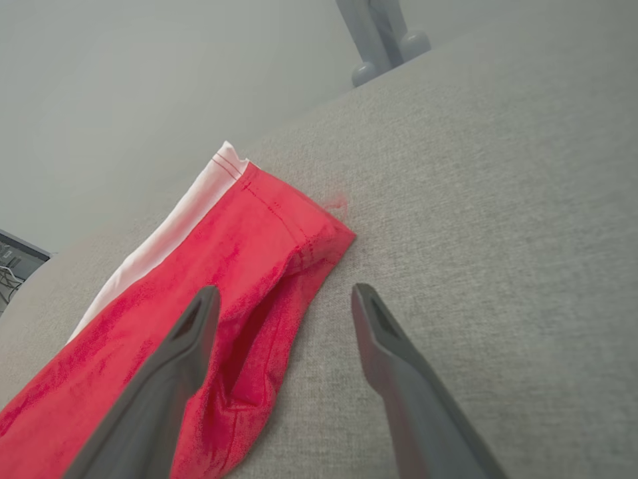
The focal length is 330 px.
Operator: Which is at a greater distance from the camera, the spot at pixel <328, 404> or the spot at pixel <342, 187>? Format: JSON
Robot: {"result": "spot at pixel <342, 187>"}
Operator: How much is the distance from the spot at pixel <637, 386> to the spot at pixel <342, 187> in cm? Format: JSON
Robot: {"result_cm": 16.0}
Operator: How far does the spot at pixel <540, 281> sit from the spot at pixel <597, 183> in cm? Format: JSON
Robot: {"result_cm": 5.2}
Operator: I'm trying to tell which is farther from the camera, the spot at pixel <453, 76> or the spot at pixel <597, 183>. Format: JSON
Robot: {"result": "spot at pixel <453, 76>"}
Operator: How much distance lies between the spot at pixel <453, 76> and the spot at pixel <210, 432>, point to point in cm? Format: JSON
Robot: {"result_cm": 26.0}
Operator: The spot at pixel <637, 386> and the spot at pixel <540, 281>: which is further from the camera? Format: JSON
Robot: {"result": "spot at pixel <540, 281>"}
